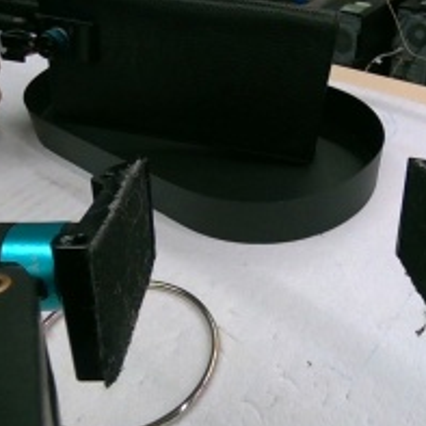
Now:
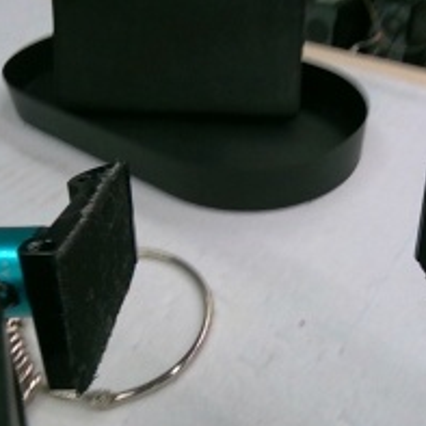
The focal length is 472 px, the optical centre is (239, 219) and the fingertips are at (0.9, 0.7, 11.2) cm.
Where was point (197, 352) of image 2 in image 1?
[203, 391]
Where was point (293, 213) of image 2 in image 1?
[304, 245]
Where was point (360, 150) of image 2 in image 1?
[375, 179]
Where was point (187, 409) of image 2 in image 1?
out of view
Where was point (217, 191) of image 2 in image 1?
[228, 221]
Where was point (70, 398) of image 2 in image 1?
out of view
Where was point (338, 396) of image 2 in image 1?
out of view
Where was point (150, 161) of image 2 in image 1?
[163, 187]
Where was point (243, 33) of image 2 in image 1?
[264, 57]
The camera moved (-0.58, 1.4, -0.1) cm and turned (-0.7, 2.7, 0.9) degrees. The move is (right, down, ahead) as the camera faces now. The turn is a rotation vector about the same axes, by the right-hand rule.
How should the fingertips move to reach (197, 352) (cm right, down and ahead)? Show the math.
Match in image 1: (203, 391)
Lens distortion: small
Without the rotation = (203, 391) rotated by (0.7, -2.7, -0.9) degrees = (183, 386)
Parallax in y = 386 - 352 = 34 px
Pixels from centre = 386 - 219 = 167 px
Depth = (focal length × move down - pixels from centre × move ahead) / parallax = (472 × 1.4 - 167 × (-0.1)) / 34 = (660.8 - (-16.7)) / 34 = 677.5 / 34 = 19.9 cm
Right of the camera = (x - centre x) × depth / focal length = (197 - 239) × 19.9 / 472 = -1.8 cm
Down from the camera = (y - centre y) × depth / focal length = (352 - 219) × 19.9 / 472 = 5.6 cm
From the fingertips = (right, down, depth) - fingertips = (-1.8, 5.6, 19.9) - (0.9, 0.7, 11.2) = (-2.7, 4.9, 8.7) cm
If I closed now, would that point be between the fingertips? no
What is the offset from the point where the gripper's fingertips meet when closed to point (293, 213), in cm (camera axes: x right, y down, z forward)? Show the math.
Match in image 1: (304, 245)
Lens distortion: small
Without the rotation = (304, 245) rotated by (0.7, -2.7, -0.9) degrees = (282, 238)
Parallax in y = 238 - 213 = 25 px
Pixels from centre = 238 - 219 = 19 px
Depth = (focal length × move down - pixels from centre × move ahead) / parallax = (472 × 1.4 - 19 × (-0.1)) / 25 = (660.8 - (-1.9)) / 25 = 662.7 / 25 = 26.5 cm
Right of the camera = (x - centre x) × depth / focal length = (293 - 239) × 26.5 / 472 = 3.0 cm
Down from the camera = (y - centre y) × depth / focal length = (213 - 219) × 26.5 / 472 = -0.3 cm
From the fingertips = (right, down, depth) - fingertips = (3.0, -0.3, 26.5) - (0.9, 0.7, 11.2) = (2.1, -1.0, 15.3) cm
If I closed now, would that point be between the fingertips? no
